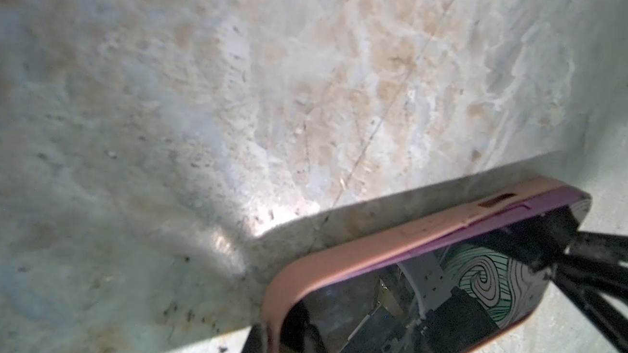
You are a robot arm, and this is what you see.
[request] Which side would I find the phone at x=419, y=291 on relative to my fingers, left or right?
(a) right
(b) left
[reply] a
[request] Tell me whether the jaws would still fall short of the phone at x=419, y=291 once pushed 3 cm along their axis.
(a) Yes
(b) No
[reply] b
